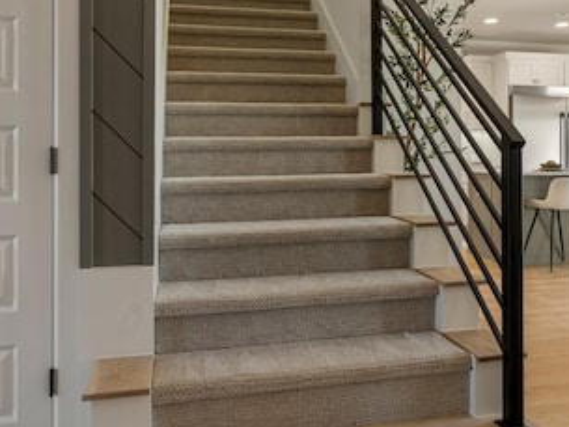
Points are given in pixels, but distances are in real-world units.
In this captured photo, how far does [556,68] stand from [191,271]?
22.6 ft

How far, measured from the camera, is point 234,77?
3.21 meters

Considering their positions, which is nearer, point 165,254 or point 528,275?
point 165,254

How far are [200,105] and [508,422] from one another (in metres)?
1.92

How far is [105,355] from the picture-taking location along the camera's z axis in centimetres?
204

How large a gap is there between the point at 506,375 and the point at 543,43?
717cm

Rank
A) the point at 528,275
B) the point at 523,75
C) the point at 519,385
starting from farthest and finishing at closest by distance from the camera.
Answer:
the point at 523,75 → the point at 528,275 → the point at 519,385

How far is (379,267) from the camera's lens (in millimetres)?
2427

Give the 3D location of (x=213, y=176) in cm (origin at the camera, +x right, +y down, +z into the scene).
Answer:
(-32, -18, 277)

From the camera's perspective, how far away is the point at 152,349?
81.0 inches

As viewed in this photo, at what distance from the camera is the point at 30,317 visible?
209 cm

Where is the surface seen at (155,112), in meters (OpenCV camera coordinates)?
(-0.44, -0.35, 2.04)

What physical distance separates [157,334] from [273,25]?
2.57m

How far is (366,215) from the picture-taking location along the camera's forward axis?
2677 mm

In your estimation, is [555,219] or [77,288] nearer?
[77,288]

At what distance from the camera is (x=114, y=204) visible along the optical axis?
6.57 ft

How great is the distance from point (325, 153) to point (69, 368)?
1.42 meters

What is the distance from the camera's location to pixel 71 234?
203cm

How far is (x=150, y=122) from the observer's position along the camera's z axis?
78.1 inches

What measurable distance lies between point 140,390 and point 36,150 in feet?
2.79

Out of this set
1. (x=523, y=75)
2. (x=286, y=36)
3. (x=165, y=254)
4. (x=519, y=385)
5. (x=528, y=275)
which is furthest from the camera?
(x=523, y=75)

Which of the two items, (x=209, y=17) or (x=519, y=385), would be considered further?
(x=209, y=17)

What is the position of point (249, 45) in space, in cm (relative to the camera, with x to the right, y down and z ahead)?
(-22, -107, 372)
